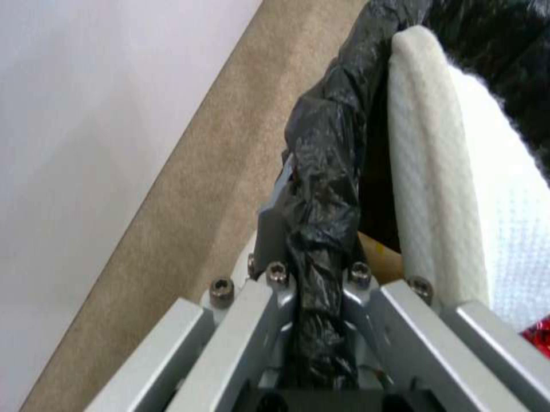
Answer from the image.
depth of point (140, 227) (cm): 50
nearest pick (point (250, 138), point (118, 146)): point (118, 146)
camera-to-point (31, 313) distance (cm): 32
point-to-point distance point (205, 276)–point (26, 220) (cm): 28
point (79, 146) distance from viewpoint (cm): 29
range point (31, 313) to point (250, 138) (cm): 44
